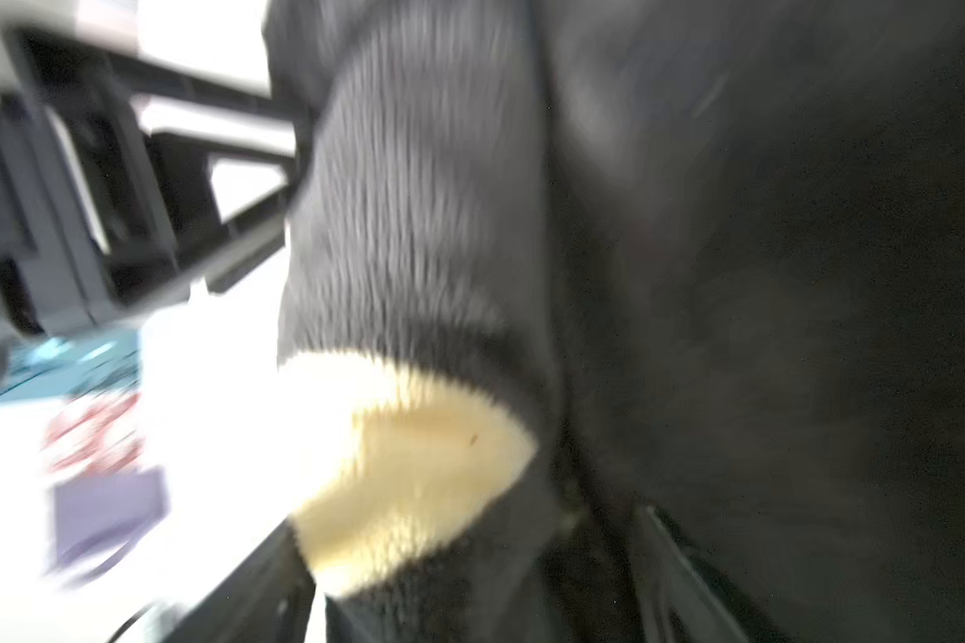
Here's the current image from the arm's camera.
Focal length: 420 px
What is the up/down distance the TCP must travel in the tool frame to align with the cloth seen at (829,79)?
Aligning the fingers with the cloth seen at (829,79), as seen in the wrist camera, takes a vertical move of 3.4 in up.
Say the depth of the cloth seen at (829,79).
The camera sees the cloth seen at (829,79) at a depth of 3.0 in.
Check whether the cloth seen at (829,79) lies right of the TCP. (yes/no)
yes
